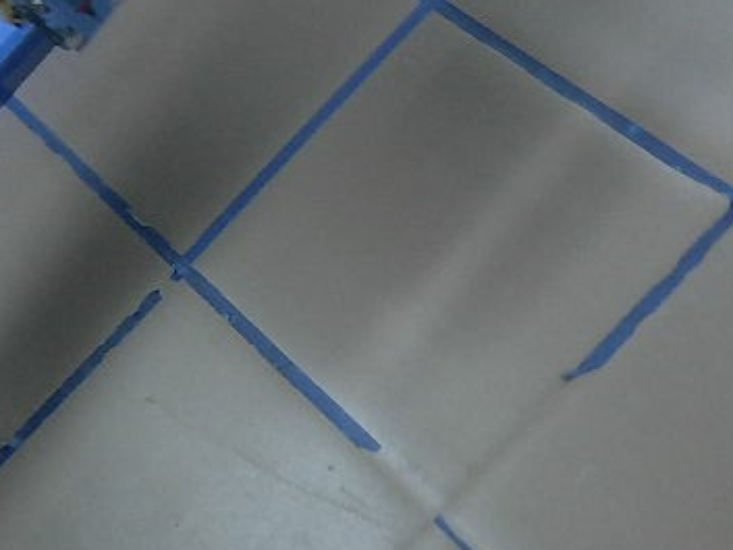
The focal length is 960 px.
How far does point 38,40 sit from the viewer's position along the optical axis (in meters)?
0.750

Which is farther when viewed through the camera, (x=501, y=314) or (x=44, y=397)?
(x=44, y=397)

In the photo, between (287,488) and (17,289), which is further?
(17,289)

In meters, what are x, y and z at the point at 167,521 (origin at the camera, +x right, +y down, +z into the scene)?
(-0.119, 0.147, 0.565)

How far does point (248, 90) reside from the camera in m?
0.672

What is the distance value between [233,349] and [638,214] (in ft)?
0.835

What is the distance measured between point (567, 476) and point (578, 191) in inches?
6.64

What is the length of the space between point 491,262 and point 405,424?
108 mm

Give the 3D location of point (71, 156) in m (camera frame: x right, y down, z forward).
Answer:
(-0.209, -0.083, 0.697)

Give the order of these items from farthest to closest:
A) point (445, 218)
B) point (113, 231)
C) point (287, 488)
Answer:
point (113, 231) → point (445, 218) → point (287, 488)

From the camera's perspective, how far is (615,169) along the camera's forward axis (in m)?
0.568

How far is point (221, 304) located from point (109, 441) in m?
0.111

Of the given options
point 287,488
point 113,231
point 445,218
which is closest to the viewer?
point 287,488

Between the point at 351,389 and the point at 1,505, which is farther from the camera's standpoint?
the point at 1,505

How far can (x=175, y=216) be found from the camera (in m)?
0.649

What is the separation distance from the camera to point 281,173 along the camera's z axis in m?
0.638

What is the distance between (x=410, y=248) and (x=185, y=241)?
0.154m

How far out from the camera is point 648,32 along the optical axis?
596 millimetres

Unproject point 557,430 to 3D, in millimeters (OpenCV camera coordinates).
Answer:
(104, 85, 518)

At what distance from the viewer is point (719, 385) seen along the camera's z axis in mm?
502

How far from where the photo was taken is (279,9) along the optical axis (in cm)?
69.1

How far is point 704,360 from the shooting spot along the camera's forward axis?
0.509m

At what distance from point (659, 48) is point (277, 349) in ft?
0.960
